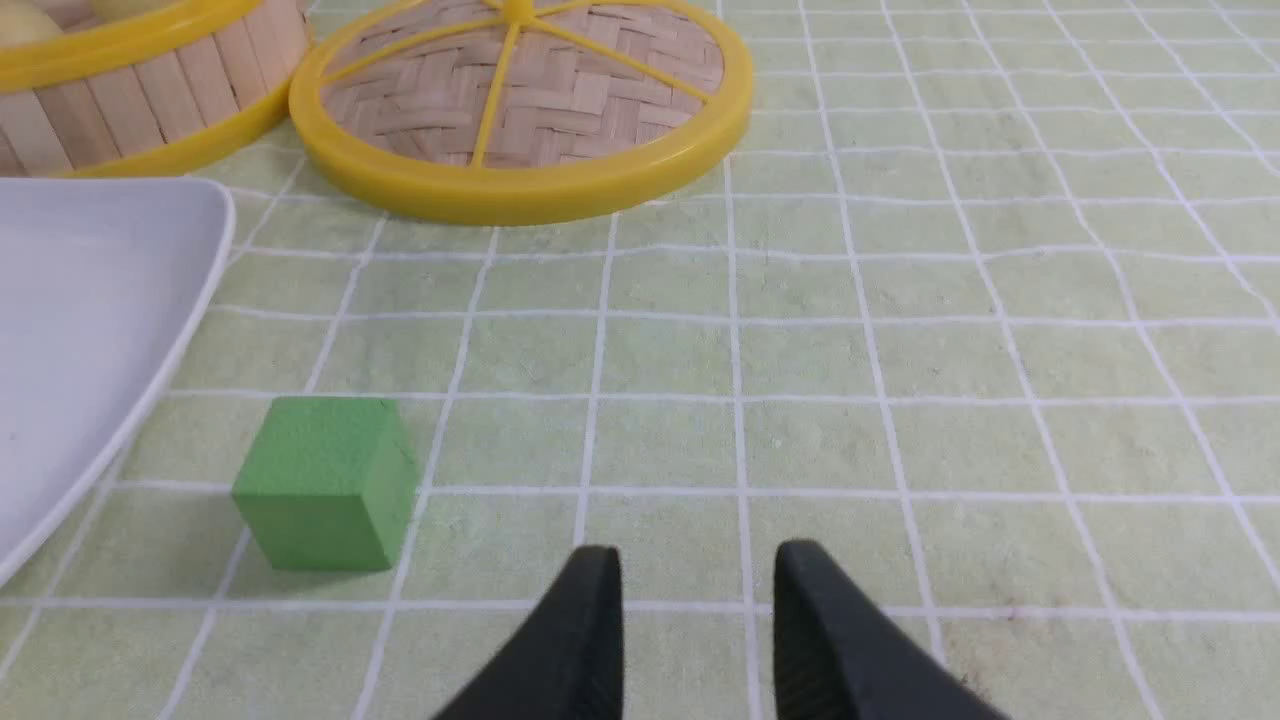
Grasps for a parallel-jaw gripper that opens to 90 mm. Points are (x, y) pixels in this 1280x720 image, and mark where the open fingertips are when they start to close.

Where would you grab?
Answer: [[188, 537], [483, 497]]

